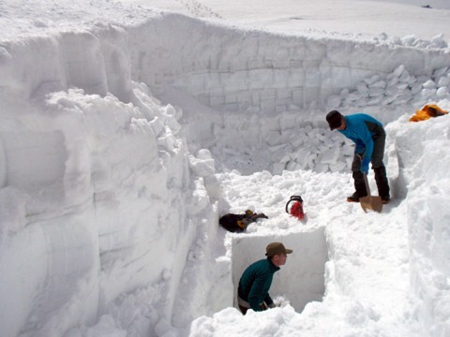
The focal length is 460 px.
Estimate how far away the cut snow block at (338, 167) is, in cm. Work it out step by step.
Endpoints: (330, 169), (346, 165)
Real size ≈ 35.4 cm
Apparent size = √((346 - 330)² + (169 - 165)²) = 16 px
Depth = focal length · real size / apparent size = 460 · 35.4 / 16 = 1017.8 cm
